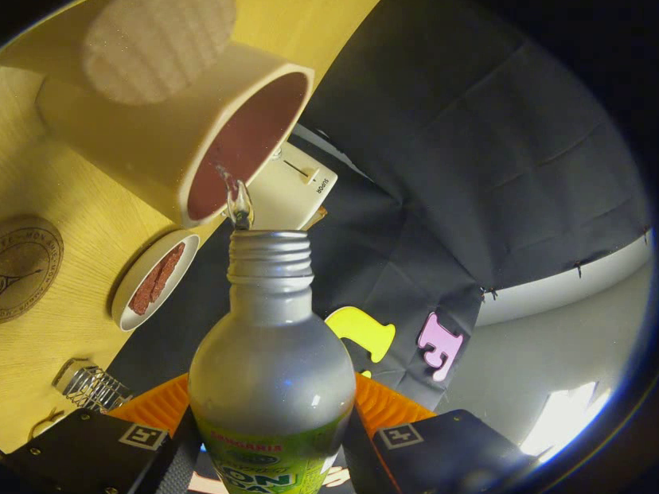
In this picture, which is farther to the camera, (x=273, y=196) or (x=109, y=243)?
(x=273, y=196)

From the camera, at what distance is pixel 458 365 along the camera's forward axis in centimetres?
108.9

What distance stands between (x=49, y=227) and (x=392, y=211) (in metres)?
1.061

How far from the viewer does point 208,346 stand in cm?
7.8

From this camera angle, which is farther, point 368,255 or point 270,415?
point 368,255

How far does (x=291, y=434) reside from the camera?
66mm

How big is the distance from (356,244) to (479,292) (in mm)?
921

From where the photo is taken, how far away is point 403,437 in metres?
0.063

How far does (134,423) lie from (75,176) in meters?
0.156

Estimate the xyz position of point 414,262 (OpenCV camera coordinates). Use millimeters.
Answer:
(348, 63, 1024)

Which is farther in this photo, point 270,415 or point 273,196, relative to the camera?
point 273,196

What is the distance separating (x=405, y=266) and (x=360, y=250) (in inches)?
8.88

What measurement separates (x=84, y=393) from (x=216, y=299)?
1.462ft

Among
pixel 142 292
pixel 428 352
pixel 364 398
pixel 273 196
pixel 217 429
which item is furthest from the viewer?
pixel 428 352

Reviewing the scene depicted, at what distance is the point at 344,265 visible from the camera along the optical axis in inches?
33.20

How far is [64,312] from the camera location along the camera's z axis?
13.8 cm

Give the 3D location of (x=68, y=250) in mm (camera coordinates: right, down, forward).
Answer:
(-185, -2, 117)

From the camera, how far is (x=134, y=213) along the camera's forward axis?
0.190 metres

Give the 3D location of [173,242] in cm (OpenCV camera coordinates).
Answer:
(-17.9, -0.9, 26.5)

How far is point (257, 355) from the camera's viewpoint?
0.073 meters

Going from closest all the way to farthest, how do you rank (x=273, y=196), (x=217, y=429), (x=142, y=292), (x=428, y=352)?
1. (x=217, y=429)
2. (x=142, y=292)
3. (x=273, y=196)
4. (x=428, y=352)

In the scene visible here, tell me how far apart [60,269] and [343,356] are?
20.5cm

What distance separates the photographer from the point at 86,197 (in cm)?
11.5
